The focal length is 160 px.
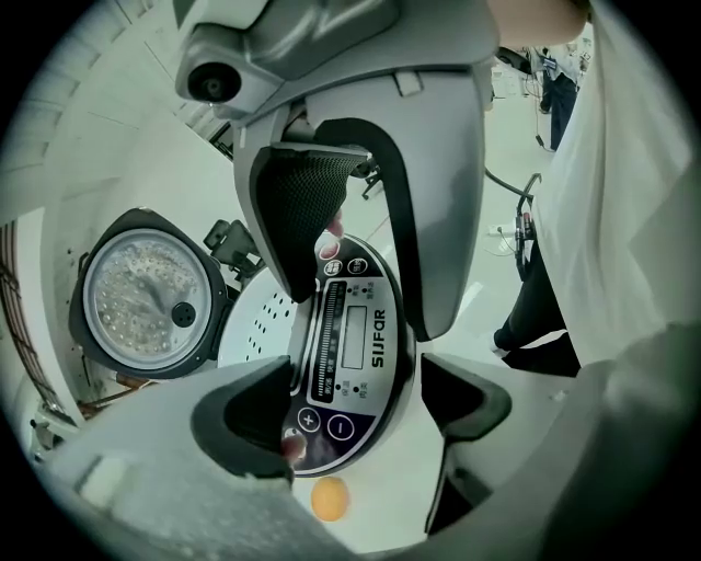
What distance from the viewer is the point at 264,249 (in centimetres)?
10.9

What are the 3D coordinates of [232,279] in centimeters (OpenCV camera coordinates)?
(-183.5, 6.6, 218.7)

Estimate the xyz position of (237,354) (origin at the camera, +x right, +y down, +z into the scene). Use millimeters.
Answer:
(-214, 146, 250)

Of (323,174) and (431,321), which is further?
(323,174)

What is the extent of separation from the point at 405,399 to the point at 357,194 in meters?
2.408

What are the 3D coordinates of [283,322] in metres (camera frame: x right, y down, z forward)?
(-0.111, 0.075, 0.244)

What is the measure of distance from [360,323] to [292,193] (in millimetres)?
99

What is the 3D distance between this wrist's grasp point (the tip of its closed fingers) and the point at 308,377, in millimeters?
42

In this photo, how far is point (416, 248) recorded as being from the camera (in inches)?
2.22

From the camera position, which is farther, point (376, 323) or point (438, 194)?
point (376, 323)

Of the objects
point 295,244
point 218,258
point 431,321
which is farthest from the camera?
point 218,258

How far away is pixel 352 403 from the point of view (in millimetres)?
81

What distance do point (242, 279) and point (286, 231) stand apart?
2763 millimetres

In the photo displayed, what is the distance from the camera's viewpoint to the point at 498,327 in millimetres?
741

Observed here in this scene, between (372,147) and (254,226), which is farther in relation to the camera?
(254,226)

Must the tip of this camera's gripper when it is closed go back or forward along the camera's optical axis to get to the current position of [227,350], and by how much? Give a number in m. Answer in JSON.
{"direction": "forward", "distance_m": 0.131}

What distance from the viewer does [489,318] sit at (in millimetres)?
795

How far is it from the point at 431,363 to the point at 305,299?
92 millimetres

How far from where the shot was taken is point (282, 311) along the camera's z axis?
10.18 inches

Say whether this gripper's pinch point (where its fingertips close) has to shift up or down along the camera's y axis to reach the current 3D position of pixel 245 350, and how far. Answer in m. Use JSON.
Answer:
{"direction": "down", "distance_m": 0.088}

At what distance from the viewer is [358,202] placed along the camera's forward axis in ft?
6.738

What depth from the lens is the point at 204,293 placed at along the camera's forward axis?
259 millimetres

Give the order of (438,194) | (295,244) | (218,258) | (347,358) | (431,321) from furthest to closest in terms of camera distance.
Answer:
(218,258) → (295,244) → (347,358) → (431,321) → (438,194)

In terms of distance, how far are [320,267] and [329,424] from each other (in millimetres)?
114

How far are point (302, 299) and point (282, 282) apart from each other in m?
0.021

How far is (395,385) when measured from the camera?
8.2 centimetres

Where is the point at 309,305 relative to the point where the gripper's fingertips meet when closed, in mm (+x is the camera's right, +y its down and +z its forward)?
(-41, -31, 11)
